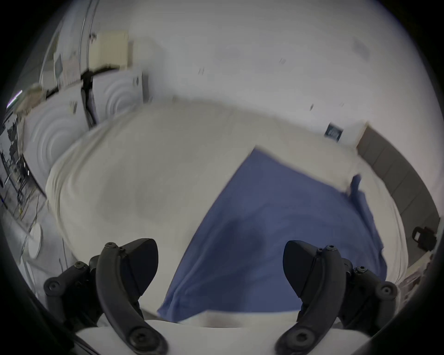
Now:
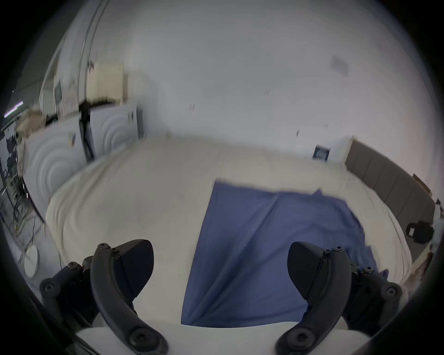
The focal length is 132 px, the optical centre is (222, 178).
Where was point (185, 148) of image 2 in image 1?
[192, 110]
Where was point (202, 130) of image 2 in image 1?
[211, 94]
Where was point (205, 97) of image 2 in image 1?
[216, 61]
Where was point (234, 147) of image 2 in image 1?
[244, 112]
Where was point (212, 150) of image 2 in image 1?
[220, 113]
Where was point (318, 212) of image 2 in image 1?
[329, 187]
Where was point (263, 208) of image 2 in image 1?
[274, 173]
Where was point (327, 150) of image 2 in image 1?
[340, 131]
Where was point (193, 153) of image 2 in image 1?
[200, 114]
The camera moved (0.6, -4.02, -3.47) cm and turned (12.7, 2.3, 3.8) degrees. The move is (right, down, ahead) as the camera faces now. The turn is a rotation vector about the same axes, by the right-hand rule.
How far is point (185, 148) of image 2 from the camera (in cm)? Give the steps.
Match in image 1: (192, 110)
Lens distortion: too large to triangulate
Depth by eye ≈ 83.7 cm
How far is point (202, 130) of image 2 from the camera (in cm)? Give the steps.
Match in image 1: (211, 94)
Lens distortion: too large to triangulate
Depth by eye ≈ 117.8 cm
